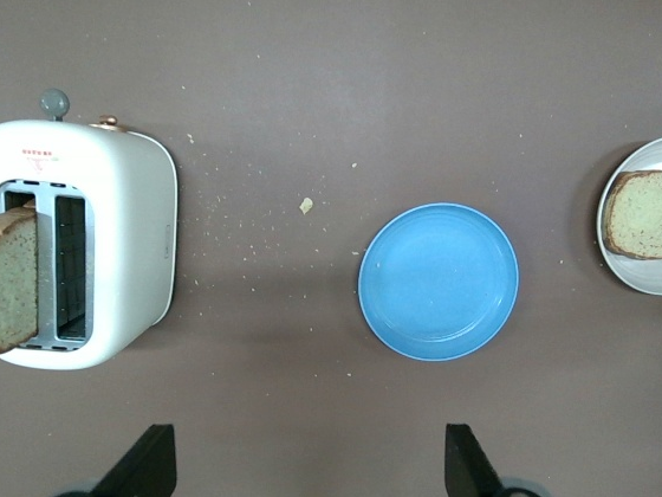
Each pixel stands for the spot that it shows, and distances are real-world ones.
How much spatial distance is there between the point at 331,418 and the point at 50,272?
37.8cm

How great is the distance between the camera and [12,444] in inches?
23.48

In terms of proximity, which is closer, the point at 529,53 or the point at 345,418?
the point at 529,53

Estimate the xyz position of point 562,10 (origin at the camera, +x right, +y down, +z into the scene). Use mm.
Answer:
(271, -280, 535)

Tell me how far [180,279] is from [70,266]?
152 millimetres

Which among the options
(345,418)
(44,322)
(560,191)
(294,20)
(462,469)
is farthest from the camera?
(345,418)

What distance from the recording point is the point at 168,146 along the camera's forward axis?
0.545m

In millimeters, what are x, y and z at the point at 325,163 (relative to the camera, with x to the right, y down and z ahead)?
(-6, -101, 554)

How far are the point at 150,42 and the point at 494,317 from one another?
0.525 m

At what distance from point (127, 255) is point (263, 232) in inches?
7.13

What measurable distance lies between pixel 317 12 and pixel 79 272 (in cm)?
38.0

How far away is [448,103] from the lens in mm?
547

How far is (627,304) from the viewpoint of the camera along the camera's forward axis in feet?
1.945

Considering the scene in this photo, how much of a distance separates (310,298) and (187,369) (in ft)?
0.604

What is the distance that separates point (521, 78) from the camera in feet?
1.789

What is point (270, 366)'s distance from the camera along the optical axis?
591 mm

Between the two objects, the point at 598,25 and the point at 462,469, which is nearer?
the point at 462,469

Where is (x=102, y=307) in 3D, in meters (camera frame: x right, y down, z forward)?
(-0.203, 0.052, 0.407)

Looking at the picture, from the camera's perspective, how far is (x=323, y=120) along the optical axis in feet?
1.791

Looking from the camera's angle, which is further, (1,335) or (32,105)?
(32,105)

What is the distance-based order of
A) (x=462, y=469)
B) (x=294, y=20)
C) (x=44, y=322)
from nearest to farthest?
(x=462, y=469) < (x=44, y=322) < (x=294, y=20)

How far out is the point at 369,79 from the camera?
1.773 ft

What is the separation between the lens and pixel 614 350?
602 millimetres
